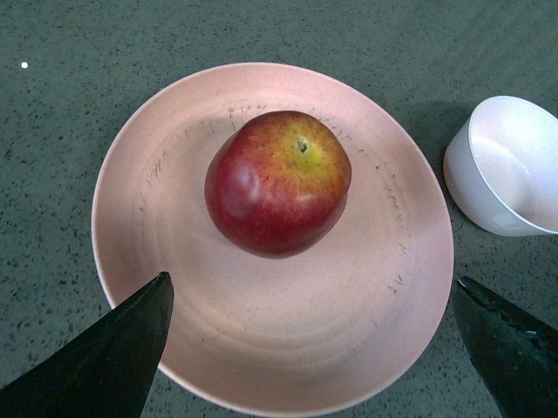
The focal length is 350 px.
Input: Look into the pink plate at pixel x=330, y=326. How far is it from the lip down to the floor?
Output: about 0.026 m
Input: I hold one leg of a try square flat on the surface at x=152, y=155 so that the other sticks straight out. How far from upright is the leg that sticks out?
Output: about 38 deg
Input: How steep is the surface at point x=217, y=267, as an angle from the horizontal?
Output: about 1 deg
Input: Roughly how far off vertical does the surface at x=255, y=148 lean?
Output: about 75 deg
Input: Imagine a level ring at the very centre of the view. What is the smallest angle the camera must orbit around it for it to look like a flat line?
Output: about 61 deg
